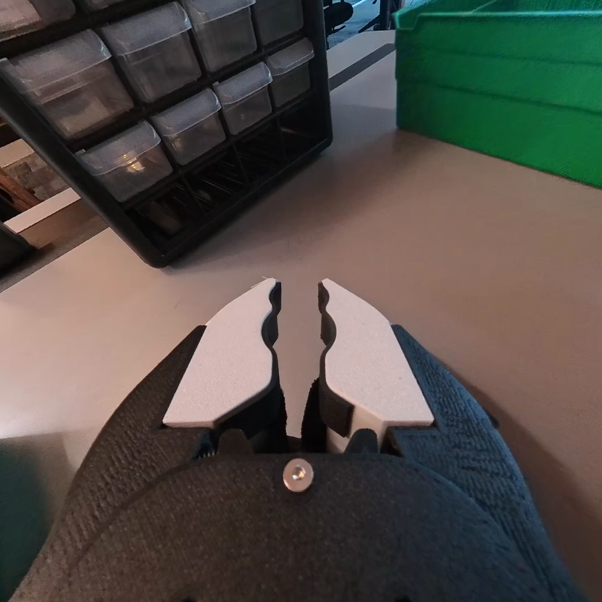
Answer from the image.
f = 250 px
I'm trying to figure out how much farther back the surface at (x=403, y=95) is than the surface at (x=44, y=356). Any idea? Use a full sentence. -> Compared with the surface at (x=44, y=356), the surface at (x=403, y=95) is farther from the lens by 74 mm.
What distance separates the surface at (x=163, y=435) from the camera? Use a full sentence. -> The z-distance from the camera to the surface at (x=163, y=435) is 60 mm.
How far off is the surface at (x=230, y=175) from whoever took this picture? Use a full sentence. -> From the look of it, the surface at (x=230, y=175) is 261 mm from the camera.
